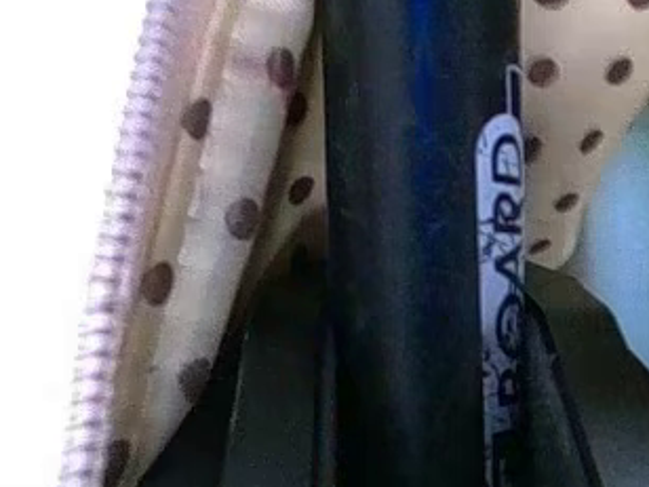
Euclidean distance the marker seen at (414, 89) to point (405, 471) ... 34 millimetres.
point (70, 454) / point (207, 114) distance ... 33 millimetres.
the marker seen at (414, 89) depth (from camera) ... 74 millimetres.
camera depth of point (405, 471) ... 74 millimetres.
